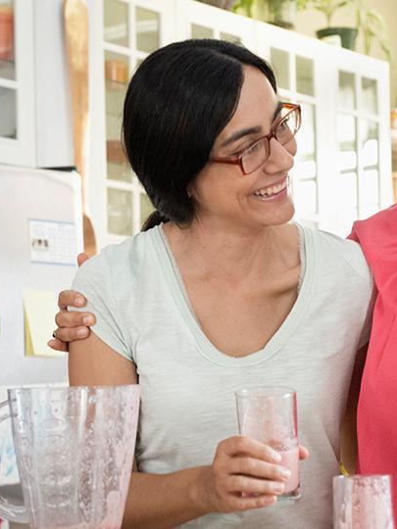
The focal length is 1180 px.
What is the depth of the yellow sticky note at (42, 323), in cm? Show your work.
Opposite edges: (41, 290), (43, 357)
Physical size ≈ 18.2 cm
Apparent size = √((43 - 41)² + (357 - 290)²) = 67 px
Depth = focal length · physical size / apparent size = 1180 · 18.2 / 67 = 320.5 cm
